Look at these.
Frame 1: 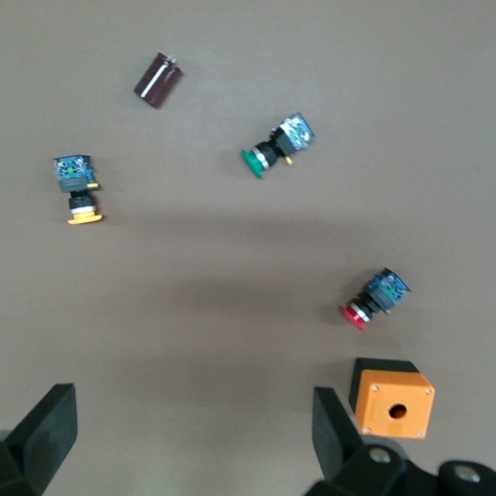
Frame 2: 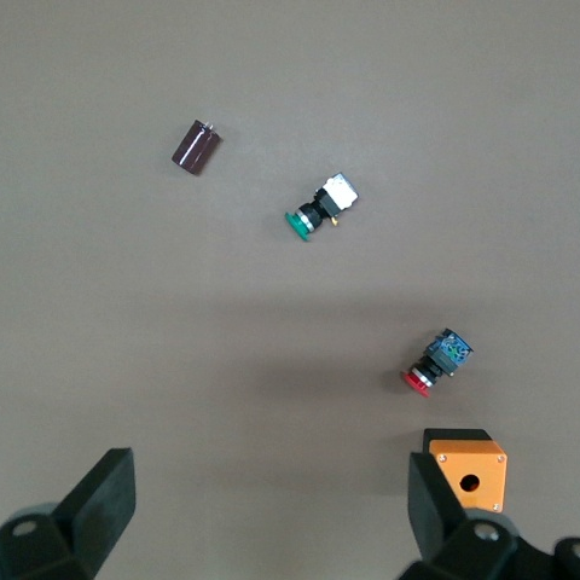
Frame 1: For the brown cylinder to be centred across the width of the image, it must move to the right.
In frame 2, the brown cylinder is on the left.
